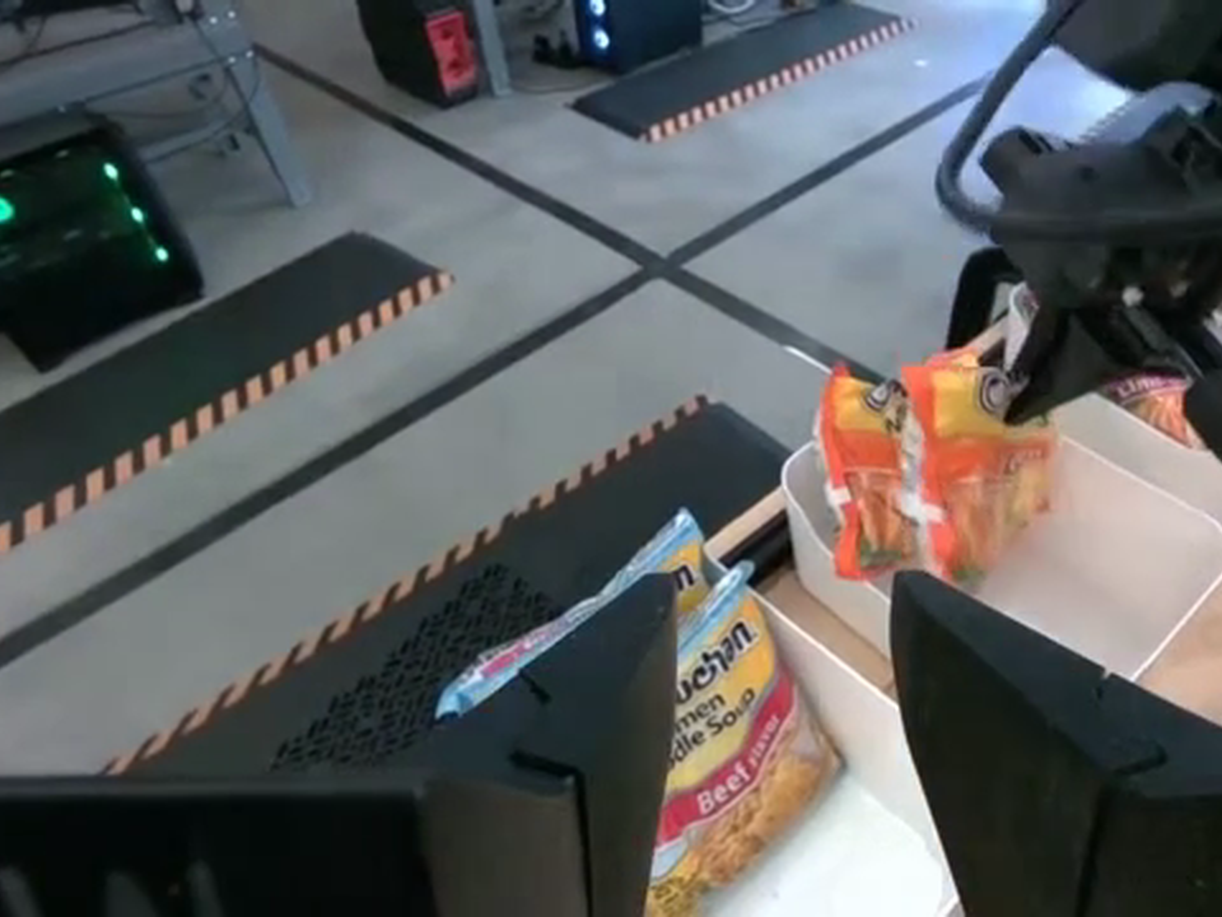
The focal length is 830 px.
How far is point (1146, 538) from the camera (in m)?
0.436
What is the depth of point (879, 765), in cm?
37.9
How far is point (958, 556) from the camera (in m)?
0.412
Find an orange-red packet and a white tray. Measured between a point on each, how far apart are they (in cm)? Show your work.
Orange-red packet: at (864, 408), depth ≈ 43.6 cm
White tray: at (1113, 569), depth ≈ 46.6 cm
Offset in the image plane ≈ 17.3 cm
Depth offset = 46.6 - 43.6 = 3.0 cm
Straight-line distance = sqrt(offset in the image plane^2 + depth offset^2) = sqrt(17.3^2 + 3.0^2) = 17.6 cm
